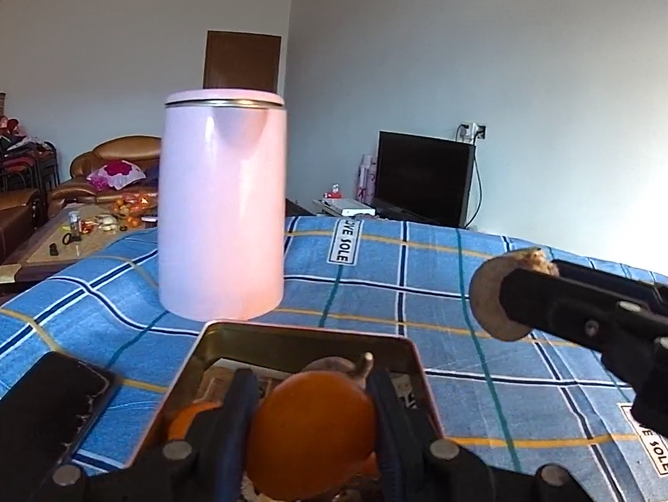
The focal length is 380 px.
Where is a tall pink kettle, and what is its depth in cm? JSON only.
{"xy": [224, 144], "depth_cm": 29.5}
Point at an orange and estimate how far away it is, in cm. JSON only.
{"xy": [313, 430], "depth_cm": 9.1}
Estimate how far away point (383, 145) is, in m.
2.120
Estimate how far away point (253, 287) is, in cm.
36.4
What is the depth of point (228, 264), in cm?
34.1
